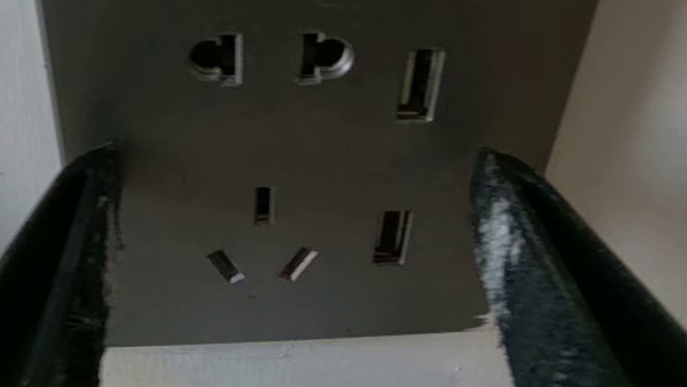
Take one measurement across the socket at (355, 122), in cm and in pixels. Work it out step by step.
Real span ≈ 7.9 cm
Endpoints: (58, 124), (558, 122)
Span in the image = √((558 − 58)² + (124 − 122)²) = 500 px
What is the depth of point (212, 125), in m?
0.11
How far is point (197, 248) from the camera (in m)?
0.13
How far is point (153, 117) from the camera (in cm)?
11.3
